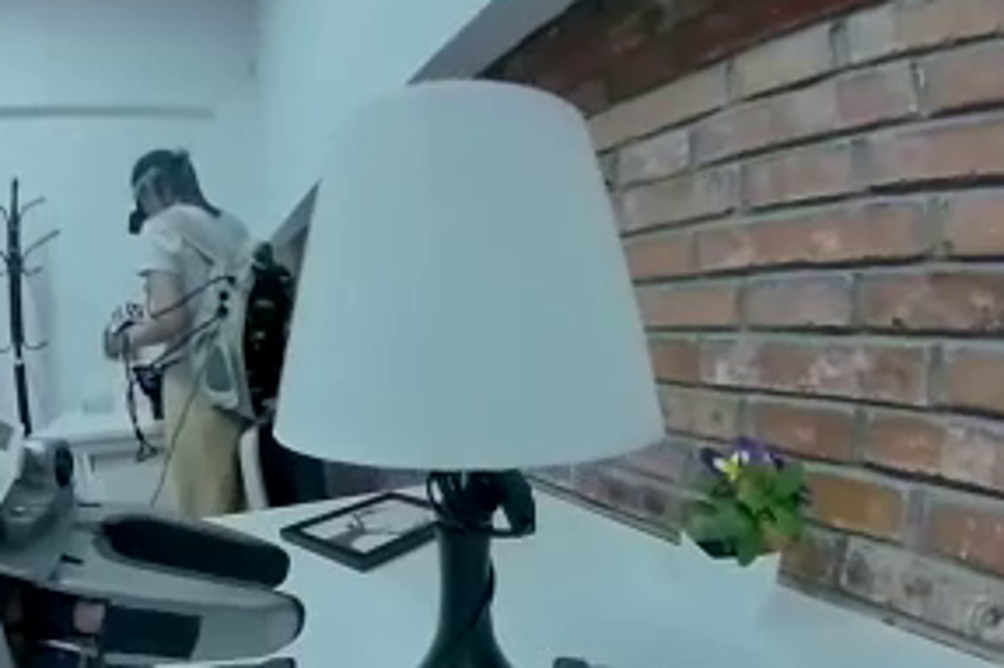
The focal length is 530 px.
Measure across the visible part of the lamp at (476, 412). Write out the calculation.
Real size ~ 15.5 cm
Edge pixels: (313, 451), (650, 372)
Size in pixels = sqrt((650 - 313)**2 + (451 - 372)**2) = 346 px
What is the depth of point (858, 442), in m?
0.39
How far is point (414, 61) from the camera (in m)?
0.78
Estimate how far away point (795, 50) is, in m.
0.39
